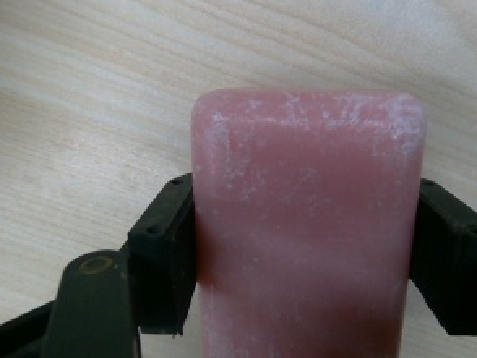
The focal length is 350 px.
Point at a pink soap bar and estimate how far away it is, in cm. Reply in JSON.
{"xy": [309, 156], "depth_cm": 7.0}
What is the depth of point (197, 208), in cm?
7.9
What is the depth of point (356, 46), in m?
0.104
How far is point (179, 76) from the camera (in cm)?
11.0
